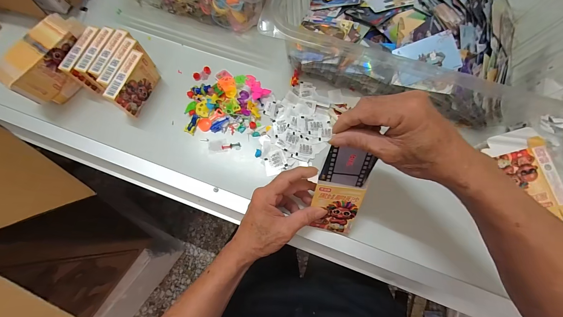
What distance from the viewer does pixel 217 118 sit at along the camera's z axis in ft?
1.427

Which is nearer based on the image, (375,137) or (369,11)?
(375,137)

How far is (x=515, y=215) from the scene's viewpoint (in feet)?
0.709

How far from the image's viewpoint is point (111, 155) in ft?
1.506

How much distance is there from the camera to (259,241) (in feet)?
1.056

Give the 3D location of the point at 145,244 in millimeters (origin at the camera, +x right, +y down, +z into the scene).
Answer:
(-396, 250, 714)

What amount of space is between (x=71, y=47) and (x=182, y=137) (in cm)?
22.8

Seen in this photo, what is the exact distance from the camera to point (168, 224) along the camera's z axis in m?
1.031

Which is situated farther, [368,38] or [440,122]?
[368,38]

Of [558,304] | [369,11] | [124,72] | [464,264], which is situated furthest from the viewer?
[369,11]

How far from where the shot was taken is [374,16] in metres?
0.424

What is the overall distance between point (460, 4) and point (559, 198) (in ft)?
1.163

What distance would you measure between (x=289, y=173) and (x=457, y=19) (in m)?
0.419

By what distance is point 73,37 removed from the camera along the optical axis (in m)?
0.400

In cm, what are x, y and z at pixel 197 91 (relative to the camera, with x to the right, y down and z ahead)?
(-15.2, -12.1, 44.4)

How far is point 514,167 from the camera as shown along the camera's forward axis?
358mm

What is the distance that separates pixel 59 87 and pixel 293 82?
0.406 metres

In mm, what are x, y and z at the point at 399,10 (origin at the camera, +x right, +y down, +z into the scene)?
(208, -262, 433)

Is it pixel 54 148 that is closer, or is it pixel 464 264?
pixel 464 264

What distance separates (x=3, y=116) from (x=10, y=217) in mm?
192

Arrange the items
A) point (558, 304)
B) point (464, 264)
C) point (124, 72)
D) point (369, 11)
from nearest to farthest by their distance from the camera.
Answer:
point (558, 304) < point (464, 264) < point (124, 72) < point (369, 11)

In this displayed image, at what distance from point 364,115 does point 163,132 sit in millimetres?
347

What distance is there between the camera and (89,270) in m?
0.554
